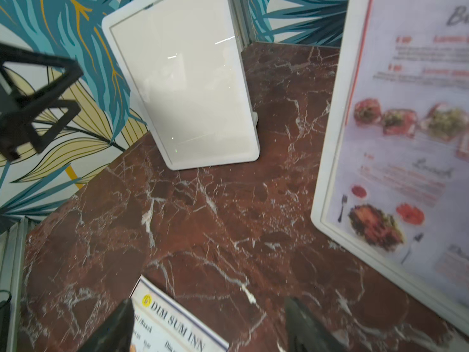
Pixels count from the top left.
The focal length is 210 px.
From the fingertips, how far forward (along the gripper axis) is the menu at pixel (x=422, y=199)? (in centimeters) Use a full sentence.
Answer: Looking down the gripper's axis, the fingertips are behind the menu at pixel (x=422, y=199) by 5.7 centimetres.
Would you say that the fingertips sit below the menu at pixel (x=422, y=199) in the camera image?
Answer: Yes.
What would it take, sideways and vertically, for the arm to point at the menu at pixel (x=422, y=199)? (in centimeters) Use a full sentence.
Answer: Lining the jaws up with the menu at pixel (x=422, y=199) requires a translation of 13.7 centimetres to the right and 2.0 centimetres up.
